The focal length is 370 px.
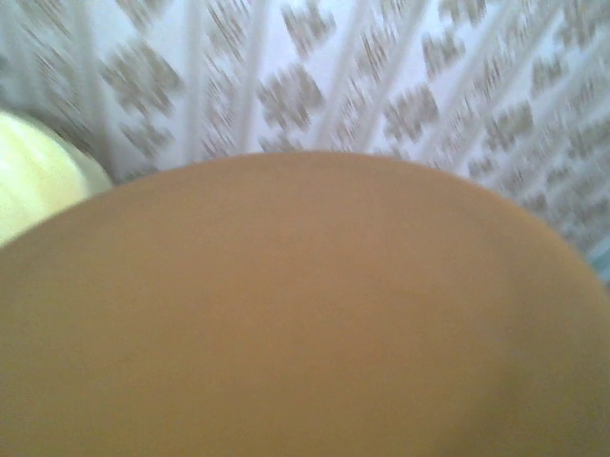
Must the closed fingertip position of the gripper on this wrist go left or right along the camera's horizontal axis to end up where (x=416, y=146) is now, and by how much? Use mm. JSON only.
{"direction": "right", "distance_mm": 133}

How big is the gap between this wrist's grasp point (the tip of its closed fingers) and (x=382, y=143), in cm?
38.8

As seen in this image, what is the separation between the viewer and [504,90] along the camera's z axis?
42.1 cm

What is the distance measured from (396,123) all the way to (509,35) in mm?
137

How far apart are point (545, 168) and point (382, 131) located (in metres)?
0.278

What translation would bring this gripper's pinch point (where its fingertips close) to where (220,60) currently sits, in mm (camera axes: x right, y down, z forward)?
(-83, -190, 247)

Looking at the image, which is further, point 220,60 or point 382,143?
point 382,143

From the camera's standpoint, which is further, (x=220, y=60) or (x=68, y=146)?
(x=220, y=60)

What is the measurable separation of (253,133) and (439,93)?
0.211m

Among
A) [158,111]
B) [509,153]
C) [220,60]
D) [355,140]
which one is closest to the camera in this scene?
[220,60]

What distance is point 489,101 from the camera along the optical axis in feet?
1.406

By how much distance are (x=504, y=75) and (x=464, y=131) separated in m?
0.074

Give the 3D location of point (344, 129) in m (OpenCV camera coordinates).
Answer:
(0.041, -0.113, 0.422)

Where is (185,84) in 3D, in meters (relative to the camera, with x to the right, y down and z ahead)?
(-0.117, -0.138, 0.350)

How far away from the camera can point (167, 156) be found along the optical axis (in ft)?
1.331

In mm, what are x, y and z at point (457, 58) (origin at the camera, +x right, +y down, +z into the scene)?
(154, -177, 381)

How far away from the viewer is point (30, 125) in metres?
0.257

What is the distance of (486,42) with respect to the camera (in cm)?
37.4

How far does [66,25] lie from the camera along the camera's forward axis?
29.7 centimetres

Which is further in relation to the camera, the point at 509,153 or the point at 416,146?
the point at 509,153

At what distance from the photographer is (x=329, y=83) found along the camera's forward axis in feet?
1.236

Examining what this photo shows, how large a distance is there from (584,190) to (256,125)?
0.539m

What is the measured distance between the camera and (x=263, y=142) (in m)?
0.414

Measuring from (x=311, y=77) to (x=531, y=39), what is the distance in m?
0.232

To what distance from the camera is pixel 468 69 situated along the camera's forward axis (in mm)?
392

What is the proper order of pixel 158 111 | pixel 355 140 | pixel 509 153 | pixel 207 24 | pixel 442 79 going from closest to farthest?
pixel 207 24 < pixel 158 111 < pixel 442 79 < pixel 355 140 < pixel 509 153
